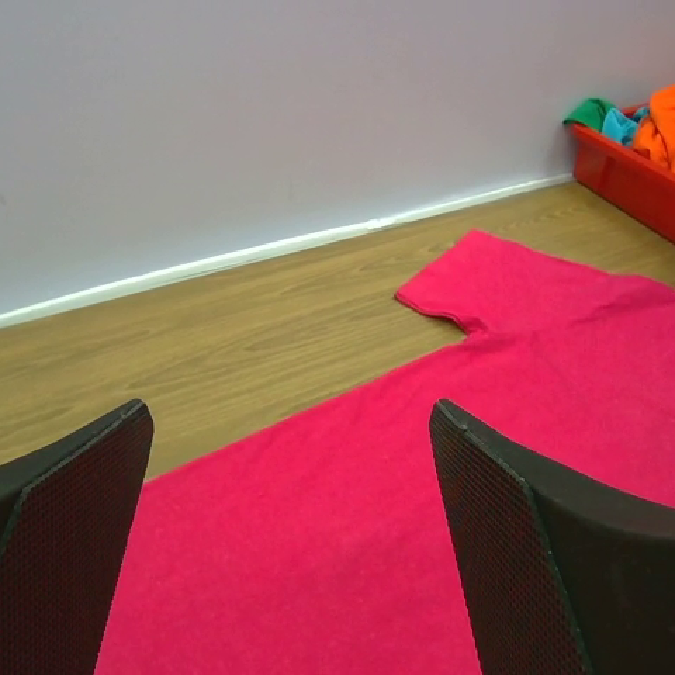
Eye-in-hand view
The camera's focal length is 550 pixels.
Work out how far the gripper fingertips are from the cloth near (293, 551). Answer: 0.289 meters
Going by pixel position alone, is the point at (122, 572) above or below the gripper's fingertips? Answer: below
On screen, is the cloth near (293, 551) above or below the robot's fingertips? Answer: below
